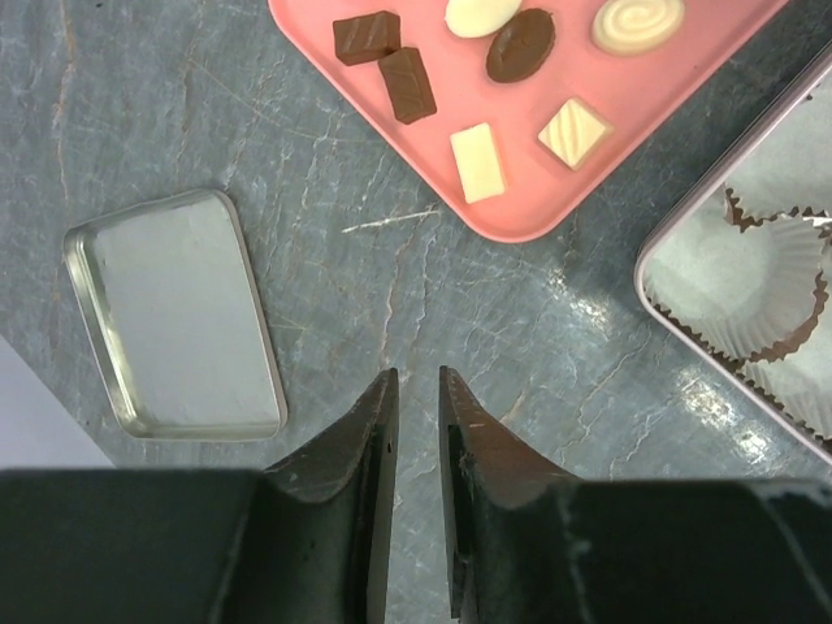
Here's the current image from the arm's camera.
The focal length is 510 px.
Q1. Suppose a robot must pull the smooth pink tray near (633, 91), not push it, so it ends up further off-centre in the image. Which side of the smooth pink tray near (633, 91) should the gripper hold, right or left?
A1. Right.

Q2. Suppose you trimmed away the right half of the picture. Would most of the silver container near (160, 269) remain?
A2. Yes.

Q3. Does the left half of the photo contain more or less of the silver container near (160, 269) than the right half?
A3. More.

